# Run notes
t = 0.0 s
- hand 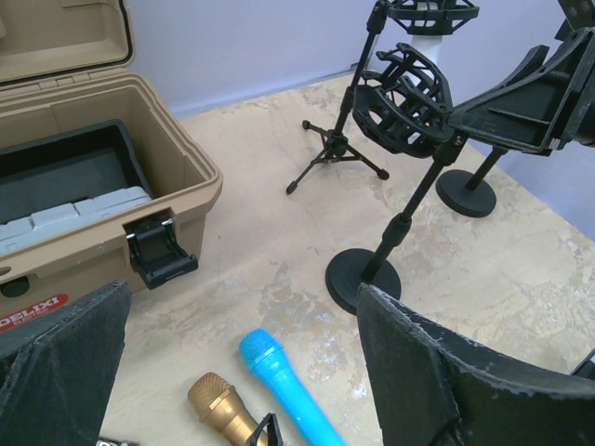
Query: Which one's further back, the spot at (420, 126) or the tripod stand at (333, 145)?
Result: The tripod stand at (333, 145).
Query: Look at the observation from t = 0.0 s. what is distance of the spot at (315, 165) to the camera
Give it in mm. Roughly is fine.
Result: Roughly 730 mm.
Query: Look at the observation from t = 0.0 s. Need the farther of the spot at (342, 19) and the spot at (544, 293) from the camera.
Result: The spot at (342, 19).
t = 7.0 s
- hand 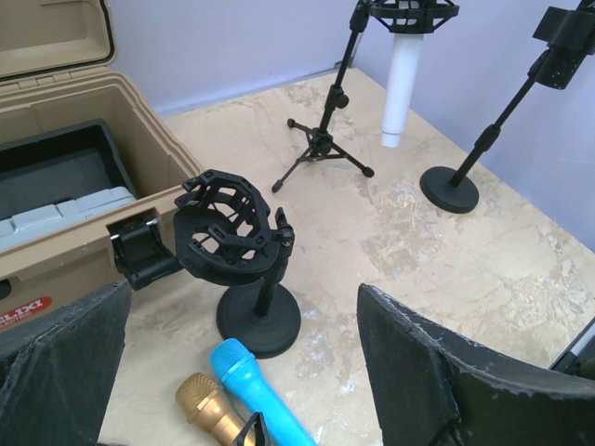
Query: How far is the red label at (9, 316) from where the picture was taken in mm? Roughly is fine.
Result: Roughly 377 mm.
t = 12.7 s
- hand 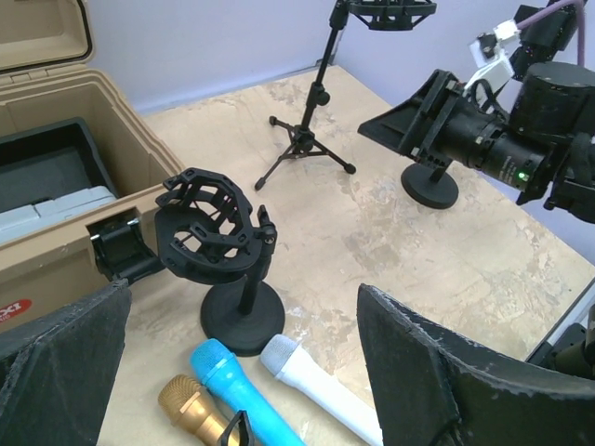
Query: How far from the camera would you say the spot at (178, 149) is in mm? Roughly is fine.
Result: Roughly 683 mm.
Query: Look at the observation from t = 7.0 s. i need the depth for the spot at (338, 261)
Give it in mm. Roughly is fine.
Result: Roughly 609 mm.
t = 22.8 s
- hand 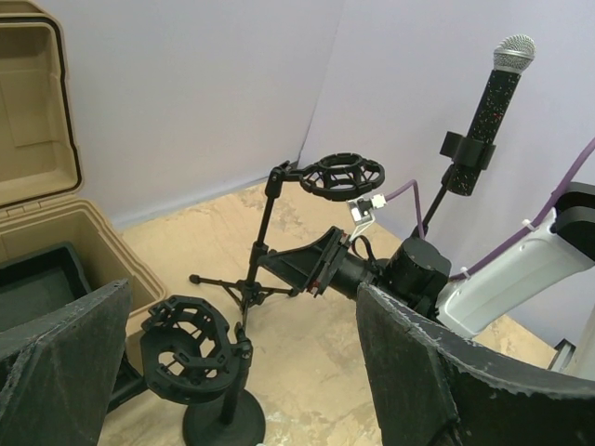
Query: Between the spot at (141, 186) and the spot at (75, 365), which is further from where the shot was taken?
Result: The spot at (141, 186).
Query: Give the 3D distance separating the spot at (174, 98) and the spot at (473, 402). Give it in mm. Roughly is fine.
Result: Roughly 734 mm.
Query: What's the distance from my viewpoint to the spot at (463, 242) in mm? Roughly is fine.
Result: Roughly 894 mm.
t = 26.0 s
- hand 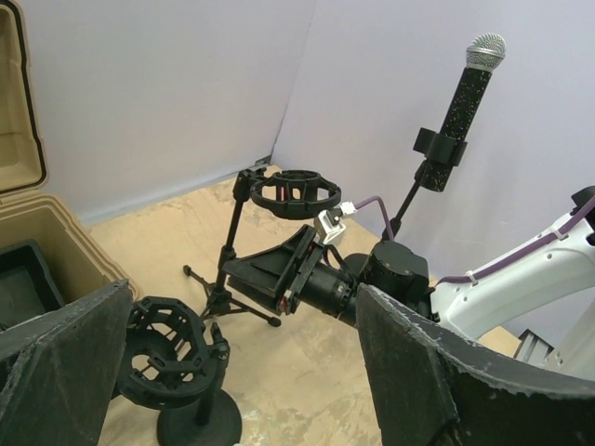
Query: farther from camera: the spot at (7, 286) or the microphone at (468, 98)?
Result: The microphone at (468, 98).
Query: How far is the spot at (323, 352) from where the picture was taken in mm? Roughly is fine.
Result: Roughly 660 mm.
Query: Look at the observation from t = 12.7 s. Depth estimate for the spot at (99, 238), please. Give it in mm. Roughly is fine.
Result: Roughly 360 mm.
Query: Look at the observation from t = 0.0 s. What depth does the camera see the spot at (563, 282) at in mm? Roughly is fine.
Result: Roughly 674 mm.
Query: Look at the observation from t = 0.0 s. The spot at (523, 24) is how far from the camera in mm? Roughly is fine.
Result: Roughly 741 mm.
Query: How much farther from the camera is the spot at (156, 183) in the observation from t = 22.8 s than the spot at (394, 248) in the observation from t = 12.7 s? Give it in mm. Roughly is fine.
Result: 139 mm.
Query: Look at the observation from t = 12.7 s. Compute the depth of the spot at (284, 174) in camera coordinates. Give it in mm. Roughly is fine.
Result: Roughly 709 mm.
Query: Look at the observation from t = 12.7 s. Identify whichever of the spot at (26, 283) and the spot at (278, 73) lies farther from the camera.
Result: The spot at (278, 73).
